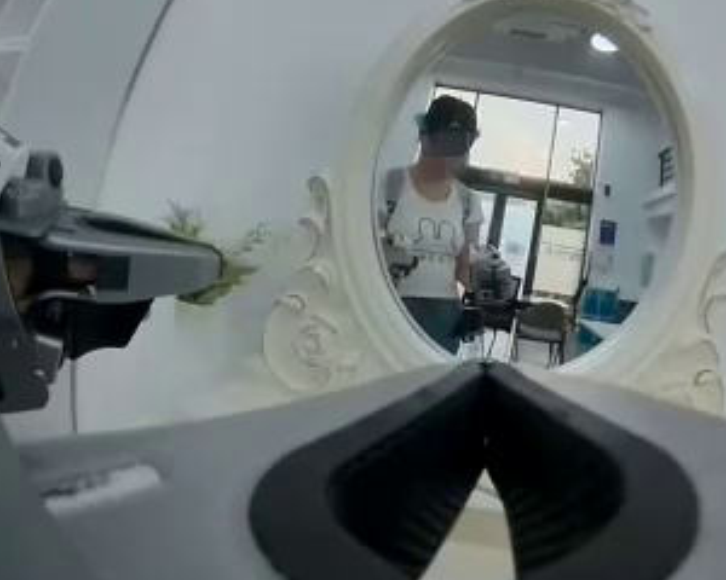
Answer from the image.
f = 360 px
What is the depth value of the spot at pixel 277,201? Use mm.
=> Approximately 576 millimeters.
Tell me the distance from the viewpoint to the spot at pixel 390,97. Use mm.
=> Approximately 491 millimeters.
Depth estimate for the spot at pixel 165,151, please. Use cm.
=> Approximately 66.8 centimeters.
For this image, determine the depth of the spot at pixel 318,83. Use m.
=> Approximately 0.544 meters.
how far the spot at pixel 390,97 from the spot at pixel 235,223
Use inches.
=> Approximately 12.3 inches.
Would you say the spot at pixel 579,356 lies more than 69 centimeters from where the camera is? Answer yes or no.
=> No.
